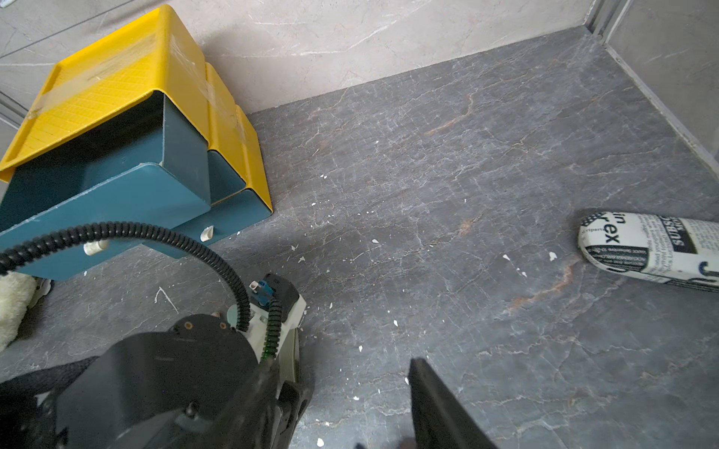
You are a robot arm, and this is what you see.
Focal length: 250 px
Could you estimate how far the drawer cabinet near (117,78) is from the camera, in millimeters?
It's roughly 270 mm from the lens.
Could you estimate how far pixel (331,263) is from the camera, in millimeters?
It's roughly 362 mm from the lens.
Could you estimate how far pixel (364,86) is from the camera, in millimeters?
It's roughly 518 mm from the lens.
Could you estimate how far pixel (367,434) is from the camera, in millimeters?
It's roughly 266 mm from the lens.
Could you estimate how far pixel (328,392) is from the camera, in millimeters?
It's roughly 291 mm from the lens.
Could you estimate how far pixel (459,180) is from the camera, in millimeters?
It's roughly 370 mm from the lens.
